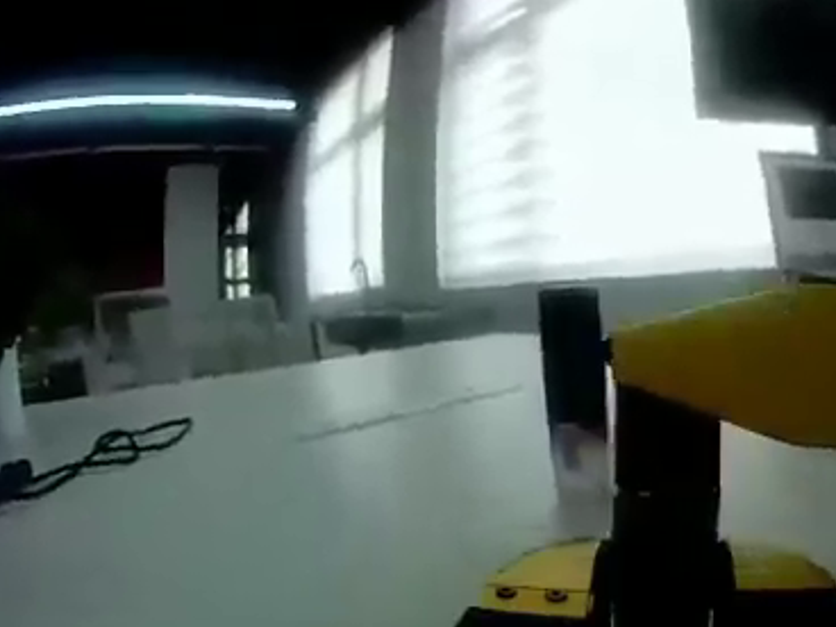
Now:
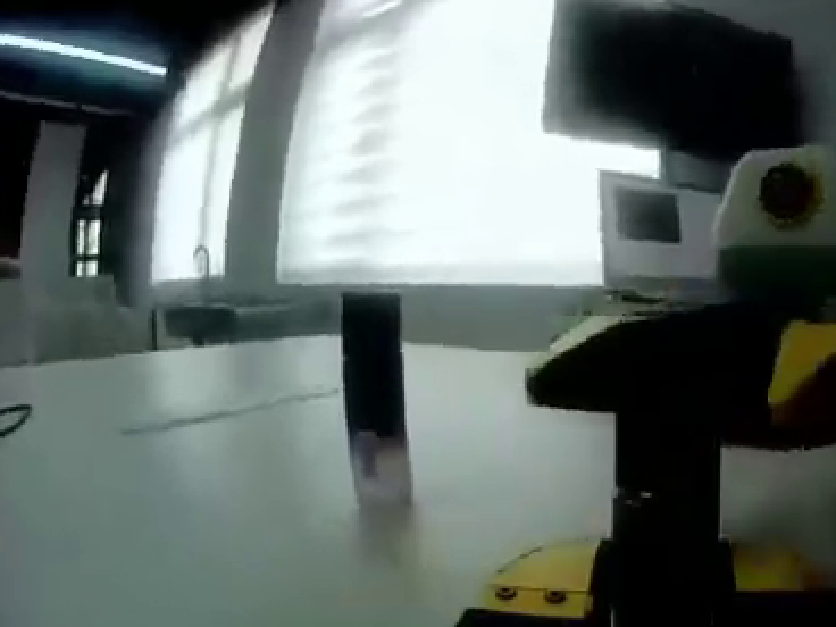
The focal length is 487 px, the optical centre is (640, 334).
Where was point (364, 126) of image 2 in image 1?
[510, 134]
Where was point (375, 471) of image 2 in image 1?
[578, 463]
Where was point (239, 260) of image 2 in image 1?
[398, 270]
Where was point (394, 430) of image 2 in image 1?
[598, 421]
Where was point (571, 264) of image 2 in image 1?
[738, 248]
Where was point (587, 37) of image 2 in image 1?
[725, 20]
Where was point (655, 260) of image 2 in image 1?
[825, 238]
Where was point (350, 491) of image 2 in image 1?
[550, 485]
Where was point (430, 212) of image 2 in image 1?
[590, 209]
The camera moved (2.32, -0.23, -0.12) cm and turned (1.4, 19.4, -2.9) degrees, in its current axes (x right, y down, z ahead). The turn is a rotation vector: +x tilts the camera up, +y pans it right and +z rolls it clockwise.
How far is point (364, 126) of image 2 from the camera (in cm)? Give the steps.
Same point in image 1: (510, 134)
Lens distortion: too large to triangulate
Depth by eye ≈ 155.6 cm
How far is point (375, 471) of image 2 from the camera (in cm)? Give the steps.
Same point in image 1: (578, 463)
Lens distortion: too large to triangulate
Depth by eye ≈ 23.2 cm
